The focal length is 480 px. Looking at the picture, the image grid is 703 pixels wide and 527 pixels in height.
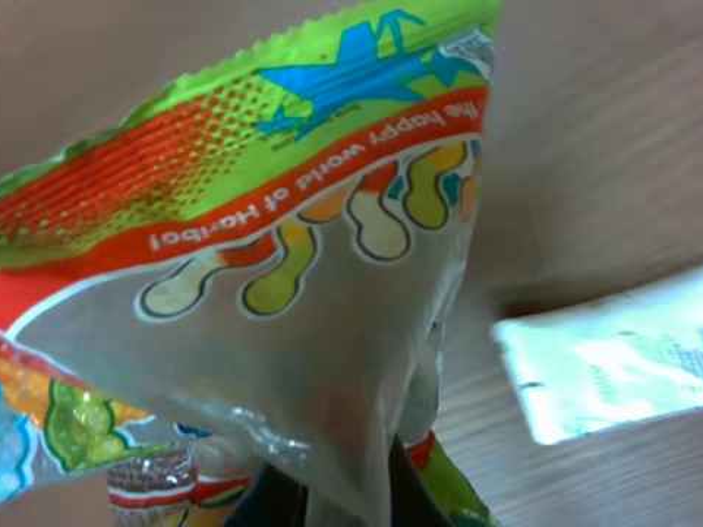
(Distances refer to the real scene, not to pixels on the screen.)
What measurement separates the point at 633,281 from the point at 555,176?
7.0cm

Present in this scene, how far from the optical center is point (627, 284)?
255 mm

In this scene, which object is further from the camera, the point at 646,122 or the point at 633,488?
the point at 633,488

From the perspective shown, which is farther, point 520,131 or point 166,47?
point 166,47

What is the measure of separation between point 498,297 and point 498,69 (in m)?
0.122

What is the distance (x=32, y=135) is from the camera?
0.303 m

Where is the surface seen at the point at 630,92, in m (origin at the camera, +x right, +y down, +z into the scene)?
(0.138, -0.084, 0.237)

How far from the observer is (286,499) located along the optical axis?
60 mm

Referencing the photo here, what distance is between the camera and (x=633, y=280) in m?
0.254

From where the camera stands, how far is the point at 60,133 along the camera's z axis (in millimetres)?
299

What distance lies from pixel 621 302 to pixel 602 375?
0.132 ft

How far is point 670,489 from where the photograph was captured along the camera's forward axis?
0.272 m

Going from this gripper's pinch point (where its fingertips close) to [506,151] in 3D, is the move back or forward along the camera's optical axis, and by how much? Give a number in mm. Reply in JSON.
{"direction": "forward", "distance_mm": 158}

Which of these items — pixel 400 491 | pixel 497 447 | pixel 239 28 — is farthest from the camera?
pixel 497 447

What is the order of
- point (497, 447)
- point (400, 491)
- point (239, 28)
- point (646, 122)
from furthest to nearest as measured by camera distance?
point (497, 447) → point (239, 28) → point (646, 122) → point (400, 491)

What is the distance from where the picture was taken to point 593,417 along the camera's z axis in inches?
10.31

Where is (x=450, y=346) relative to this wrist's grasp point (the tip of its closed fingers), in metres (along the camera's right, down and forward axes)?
(0.061, 0.014, 0.185)

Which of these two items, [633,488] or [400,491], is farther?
[633,488]

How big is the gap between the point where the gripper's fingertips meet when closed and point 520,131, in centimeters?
20.7

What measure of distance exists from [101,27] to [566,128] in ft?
0.895

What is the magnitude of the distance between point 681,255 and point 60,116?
0.371m

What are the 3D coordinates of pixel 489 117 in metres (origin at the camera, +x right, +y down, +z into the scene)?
(0.073, -0.077, 0.251)

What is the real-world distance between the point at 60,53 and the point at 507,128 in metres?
0.272

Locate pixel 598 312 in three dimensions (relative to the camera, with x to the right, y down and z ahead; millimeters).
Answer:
(131, 26, 256)

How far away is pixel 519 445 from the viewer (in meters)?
0.285

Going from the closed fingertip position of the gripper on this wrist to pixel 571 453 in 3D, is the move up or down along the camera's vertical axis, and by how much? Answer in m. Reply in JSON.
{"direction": "down", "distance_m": 0.076}

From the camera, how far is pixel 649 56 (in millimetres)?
232
